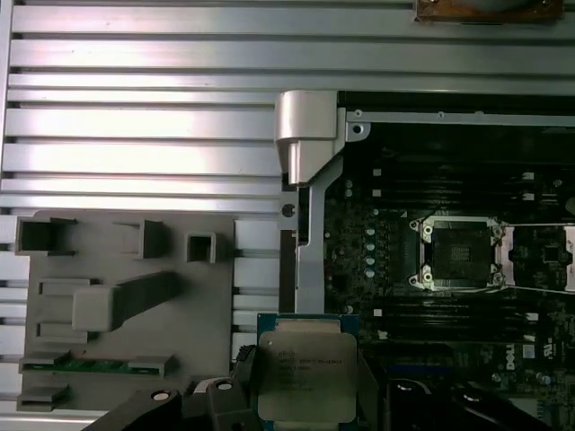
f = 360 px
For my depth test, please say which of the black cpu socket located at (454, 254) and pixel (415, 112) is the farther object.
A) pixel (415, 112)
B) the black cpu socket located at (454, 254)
B)
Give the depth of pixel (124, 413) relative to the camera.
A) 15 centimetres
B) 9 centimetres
B)
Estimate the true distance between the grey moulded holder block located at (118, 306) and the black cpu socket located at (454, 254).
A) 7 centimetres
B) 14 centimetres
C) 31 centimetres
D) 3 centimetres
C)
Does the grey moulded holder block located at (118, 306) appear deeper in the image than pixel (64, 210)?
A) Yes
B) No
B)
